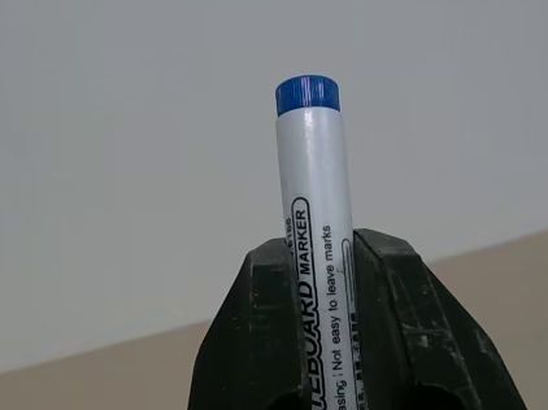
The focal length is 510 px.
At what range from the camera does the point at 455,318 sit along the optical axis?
0.068 metres

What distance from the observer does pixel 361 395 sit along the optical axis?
87 millimetres

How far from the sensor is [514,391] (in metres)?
0.062

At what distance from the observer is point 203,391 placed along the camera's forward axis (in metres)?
0.063

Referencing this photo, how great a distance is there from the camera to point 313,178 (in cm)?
9.3

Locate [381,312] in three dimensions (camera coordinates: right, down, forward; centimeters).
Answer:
(1.5, 1.5, 7.2)

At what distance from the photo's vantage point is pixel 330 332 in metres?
0.088

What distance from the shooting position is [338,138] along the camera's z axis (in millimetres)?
98

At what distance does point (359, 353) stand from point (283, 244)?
0.075 feet

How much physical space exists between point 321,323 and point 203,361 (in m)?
0.028

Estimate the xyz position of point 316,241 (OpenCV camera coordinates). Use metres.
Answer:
(0.007, 0.007, 0.091)

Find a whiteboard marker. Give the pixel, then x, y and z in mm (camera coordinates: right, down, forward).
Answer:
(320,257), at (8, 9, 91)

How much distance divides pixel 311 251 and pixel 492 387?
38 mm

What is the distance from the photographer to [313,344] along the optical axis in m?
0.088
